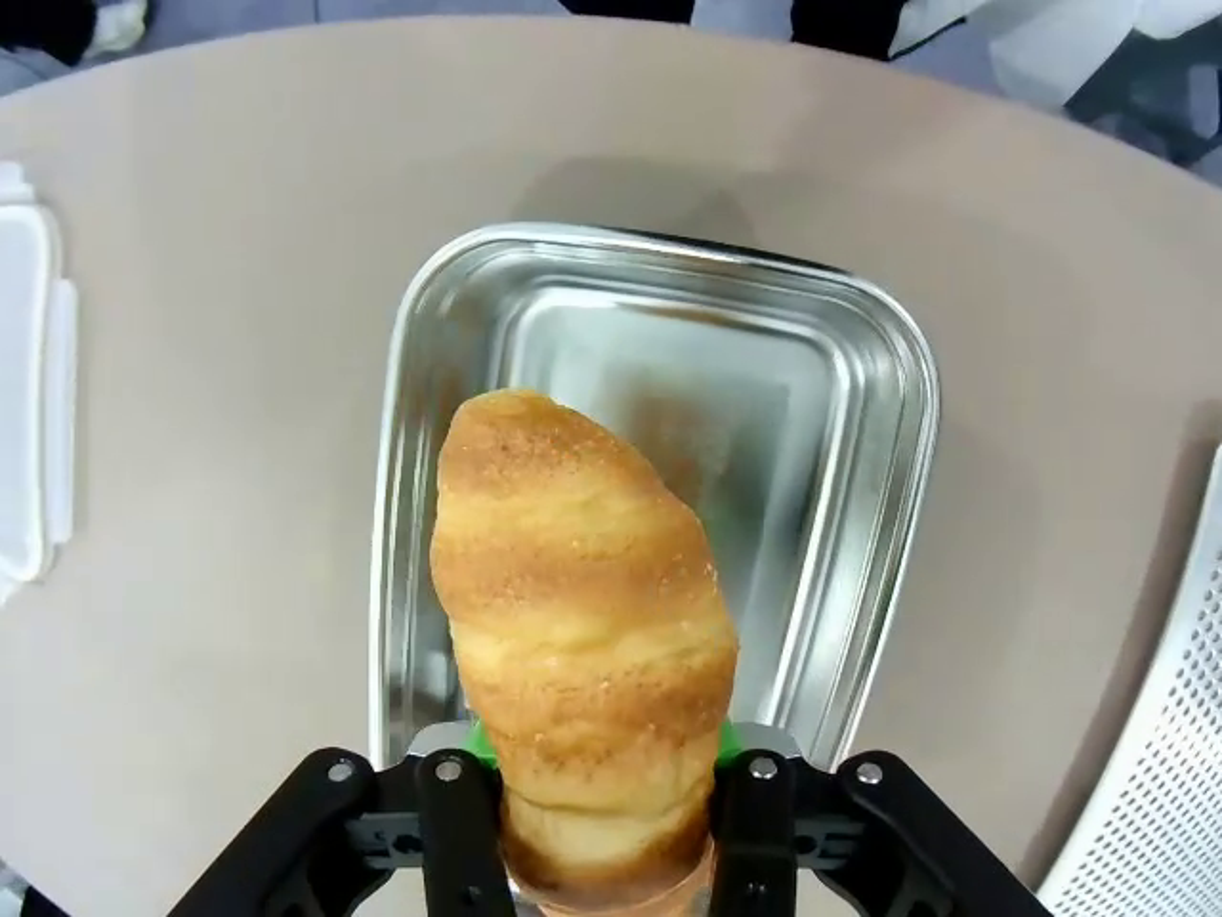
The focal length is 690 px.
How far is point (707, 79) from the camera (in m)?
0.181
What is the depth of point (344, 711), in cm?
24.8
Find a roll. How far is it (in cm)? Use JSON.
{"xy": [583, 631], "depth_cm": 9.3}
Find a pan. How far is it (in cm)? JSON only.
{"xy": [841, 499], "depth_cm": 19.3}
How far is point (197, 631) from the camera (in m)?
0.254
